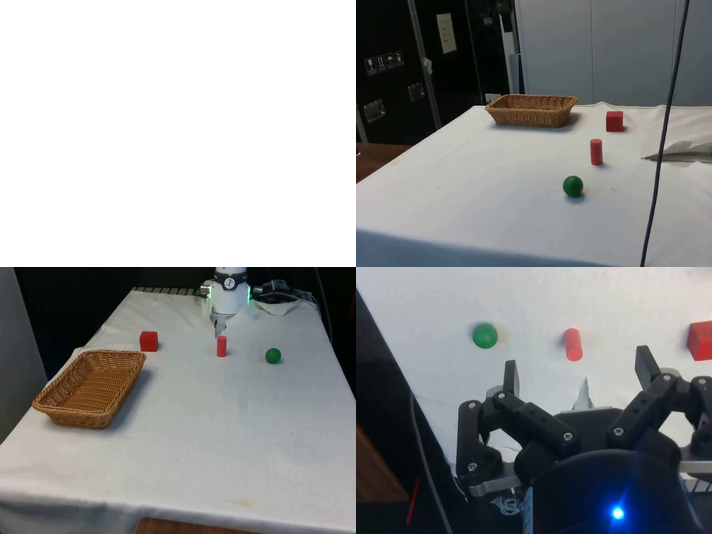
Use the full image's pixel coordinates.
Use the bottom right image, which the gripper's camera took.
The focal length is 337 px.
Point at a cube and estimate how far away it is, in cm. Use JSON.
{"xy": [701, 340], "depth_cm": 57.0}
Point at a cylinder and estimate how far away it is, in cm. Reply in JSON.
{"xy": [573, 343], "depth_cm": 57.8}
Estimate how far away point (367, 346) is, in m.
1.460
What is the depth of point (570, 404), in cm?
75.7
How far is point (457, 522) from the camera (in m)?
1.097
